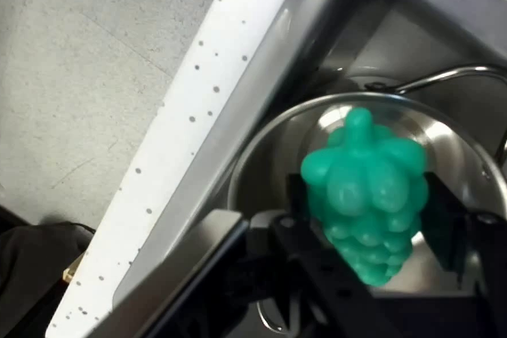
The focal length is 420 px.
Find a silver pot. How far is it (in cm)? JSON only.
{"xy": [294, 133], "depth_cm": 19.1}
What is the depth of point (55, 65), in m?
0.880
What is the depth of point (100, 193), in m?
0.987
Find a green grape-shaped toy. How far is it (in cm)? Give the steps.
Position in the image: (363, 173)
Endpoints: (324, 148), (414, 234)
Apparent size = √((414 − 324)² + (234 − 148)²) = 124 px
True size ≈ 4.5 cm
Depth = focal length × true size ÷ apparent size = 420 × 4.5 ÷ 124 = 15.2 cm
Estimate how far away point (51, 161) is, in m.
0.977
